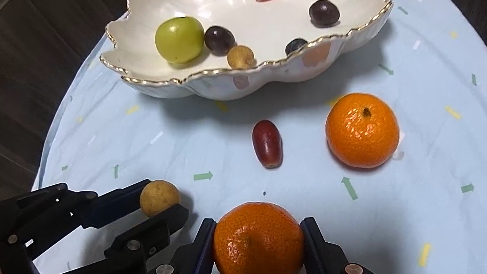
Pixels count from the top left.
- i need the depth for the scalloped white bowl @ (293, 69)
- About 0.132 m.
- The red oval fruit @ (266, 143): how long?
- About 0.033 m.
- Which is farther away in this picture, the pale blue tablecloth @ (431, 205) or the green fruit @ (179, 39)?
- The green fruit.
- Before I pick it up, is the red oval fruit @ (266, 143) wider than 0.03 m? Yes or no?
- No.
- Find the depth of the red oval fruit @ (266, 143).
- About 0.156 m.
